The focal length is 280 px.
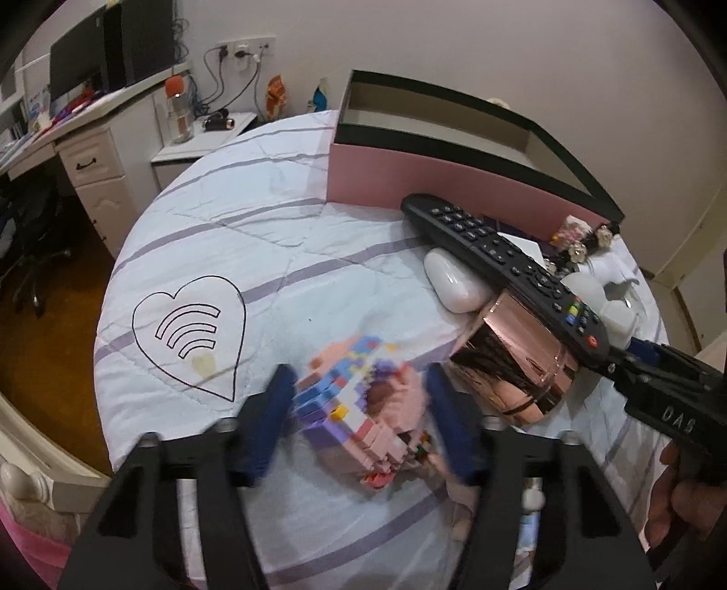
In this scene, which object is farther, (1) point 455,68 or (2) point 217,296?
(1) point 455,68

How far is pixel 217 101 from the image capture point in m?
0.843

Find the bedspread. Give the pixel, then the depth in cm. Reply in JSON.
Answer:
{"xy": [272, 254], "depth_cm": 15.0}

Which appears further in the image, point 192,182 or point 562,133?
point 562,133

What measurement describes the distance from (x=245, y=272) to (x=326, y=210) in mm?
69

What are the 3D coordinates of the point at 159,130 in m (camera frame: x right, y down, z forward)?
(-0.701, -0.599, 0.674)

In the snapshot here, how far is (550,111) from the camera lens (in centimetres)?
80.7

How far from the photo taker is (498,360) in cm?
10.0

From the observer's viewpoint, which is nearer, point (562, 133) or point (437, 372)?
point (437, 372)

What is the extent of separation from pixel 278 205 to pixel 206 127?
3.172 feet

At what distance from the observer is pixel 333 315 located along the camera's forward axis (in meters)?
0.134

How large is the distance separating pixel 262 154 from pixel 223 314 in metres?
0.162

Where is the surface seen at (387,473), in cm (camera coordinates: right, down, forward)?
(1.1, 6.2, 8.5)

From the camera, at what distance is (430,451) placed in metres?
0.092

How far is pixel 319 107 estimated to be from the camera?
2.647 feet

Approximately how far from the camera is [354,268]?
0.152m

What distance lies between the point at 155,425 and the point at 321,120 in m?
0.322

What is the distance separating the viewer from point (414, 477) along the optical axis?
0.315 ft
